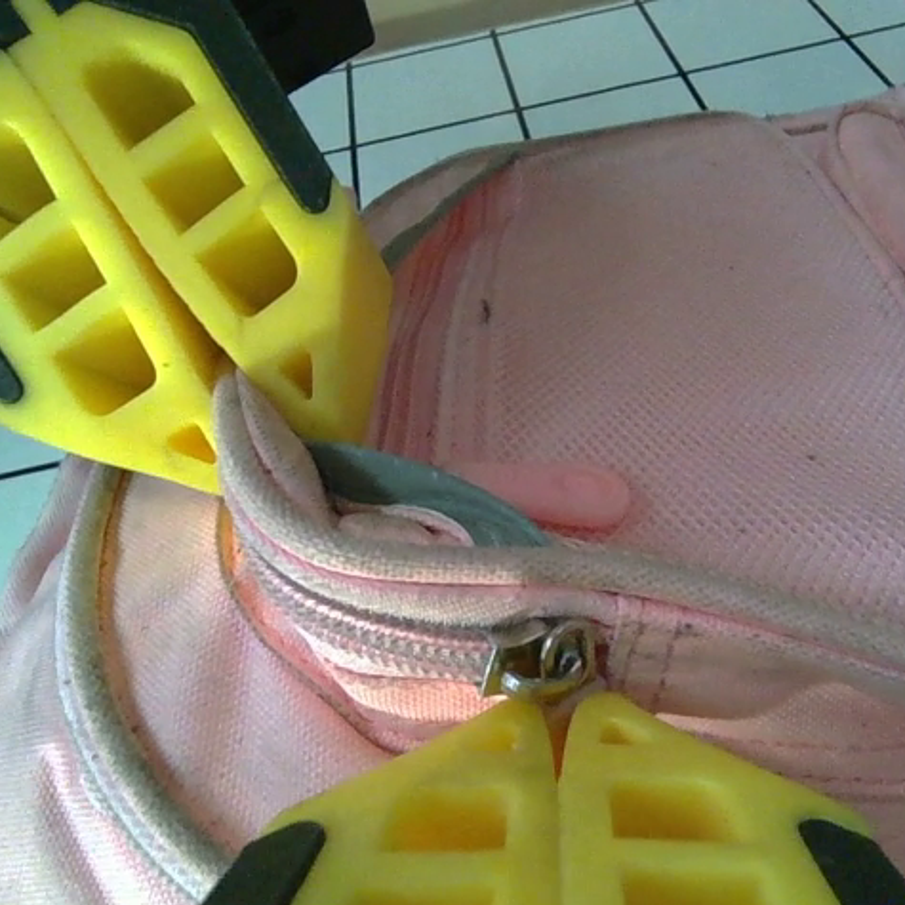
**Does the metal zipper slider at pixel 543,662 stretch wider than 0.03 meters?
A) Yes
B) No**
B)

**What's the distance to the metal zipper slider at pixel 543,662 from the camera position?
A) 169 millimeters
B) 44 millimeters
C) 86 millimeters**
C)

